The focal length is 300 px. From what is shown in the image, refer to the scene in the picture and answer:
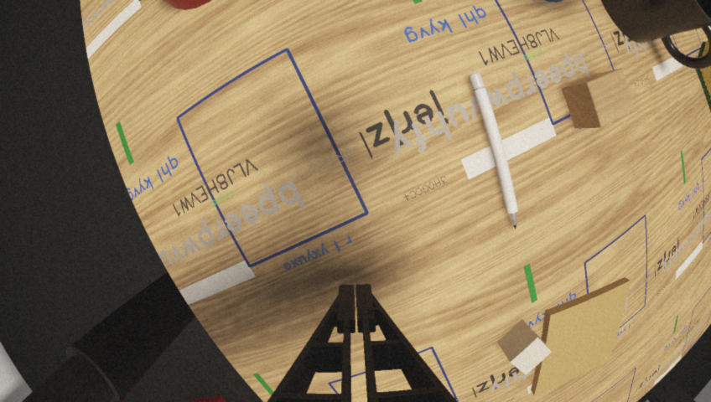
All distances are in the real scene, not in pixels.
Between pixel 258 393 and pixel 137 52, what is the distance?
287 millimetres

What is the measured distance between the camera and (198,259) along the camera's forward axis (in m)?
0.183

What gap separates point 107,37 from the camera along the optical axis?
5.97 inches

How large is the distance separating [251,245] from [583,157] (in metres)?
0.236

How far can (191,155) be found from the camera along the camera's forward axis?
6.67 inches

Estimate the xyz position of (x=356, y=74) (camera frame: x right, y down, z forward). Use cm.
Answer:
(0.1, -7.2, 16.0)

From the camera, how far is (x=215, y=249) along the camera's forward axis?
0.181m

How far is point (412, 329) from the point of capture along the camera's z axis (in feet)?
0.623

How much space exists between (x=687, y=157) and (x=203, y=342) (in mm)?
1361

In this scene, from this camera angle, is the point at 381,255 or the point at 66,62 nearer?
the point at 381,255

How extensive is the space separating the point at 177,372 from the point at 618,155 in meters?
1.531

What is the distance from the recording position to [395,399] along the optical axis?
0.225 feet

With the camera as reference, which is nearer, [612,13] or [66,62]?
[612,13]

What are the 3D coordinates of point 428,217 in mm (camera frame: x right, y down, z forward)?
(44, 10, 175)

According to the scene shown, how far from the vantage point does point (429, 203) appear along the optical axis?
0.173 m

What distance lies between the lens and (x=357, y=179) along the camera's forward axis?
0.171 m
